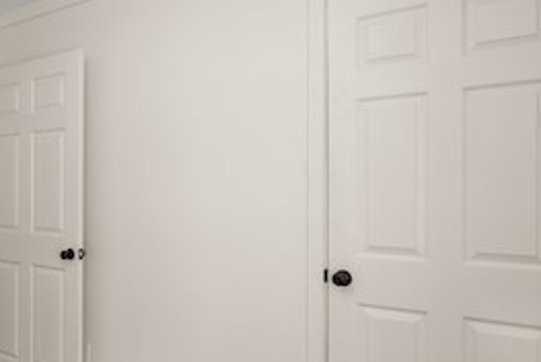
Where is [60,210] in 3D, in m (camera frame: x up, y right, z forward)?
(-0.18, -1.25, 3.14)

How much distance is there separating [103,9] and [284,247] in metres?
1.77

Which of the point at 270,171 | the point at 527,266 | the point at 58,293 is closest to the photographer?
the point at 527,266

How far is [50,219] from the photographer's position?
3.18 meters

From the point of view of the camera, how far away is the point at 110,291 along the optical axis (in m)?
3.15

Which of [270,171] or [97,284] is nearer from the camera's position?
[270,171]

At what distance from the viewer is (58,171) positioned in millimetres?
3147

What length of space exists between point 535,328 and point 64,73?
2.52 m

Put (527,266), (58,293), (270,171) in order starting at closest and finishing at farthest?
(527,266) → (270,171) → (58,293)

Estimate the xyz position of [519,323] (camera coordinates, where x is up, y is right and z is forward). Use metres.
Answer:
(-0.49, 0.81, 2.25)

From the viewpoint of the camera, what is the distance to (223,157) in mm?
2780

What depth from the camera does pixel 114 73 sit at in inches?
124

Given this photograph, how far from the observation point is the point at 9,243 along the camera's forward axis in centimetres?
335

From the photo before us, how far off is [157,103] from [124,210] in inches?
25.3

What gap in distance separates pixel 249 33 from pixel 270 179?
0.71 metres

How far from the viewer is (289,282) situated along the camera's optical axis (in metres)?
2.61

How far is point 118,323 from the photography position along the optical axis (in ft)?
10.2

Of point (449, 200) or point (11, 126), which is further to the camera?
point (11, 126)

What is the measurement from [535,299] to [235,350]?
1236 millimetres

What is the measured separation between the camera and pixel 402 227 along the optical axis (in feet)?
7.94

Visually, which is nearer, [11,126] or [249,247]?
[249,247]

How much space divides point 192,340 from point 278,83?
1.35 m

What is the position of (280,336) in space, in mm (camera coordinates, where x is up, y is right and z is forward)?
(-701, 17, 2636)
